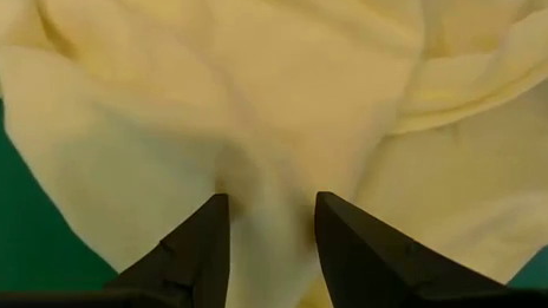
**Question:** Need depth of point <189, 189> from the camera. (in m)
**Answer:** 0.125 m

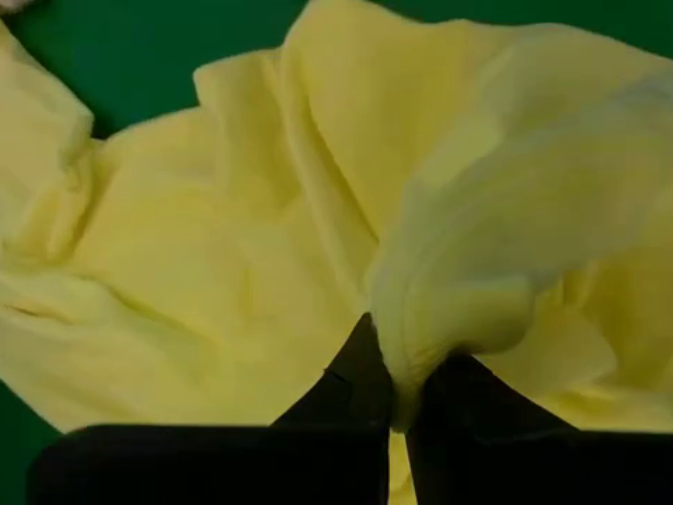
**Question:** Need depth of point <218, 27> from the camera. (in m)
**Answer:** 0.262 m

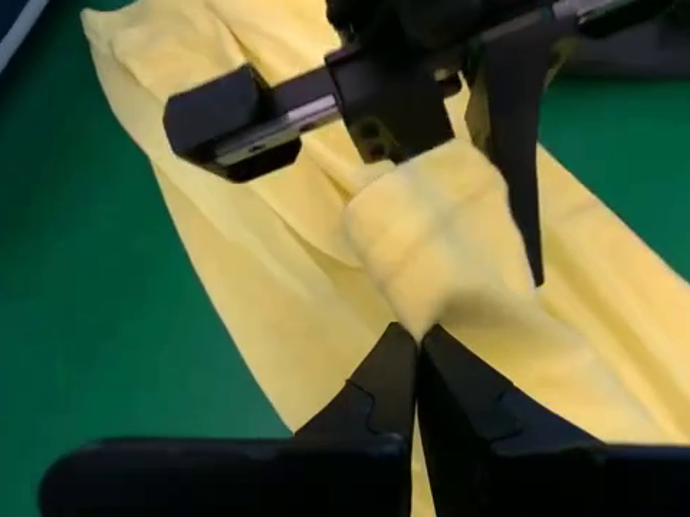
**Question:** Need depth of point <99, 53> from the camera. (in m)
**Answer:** 0.418 m

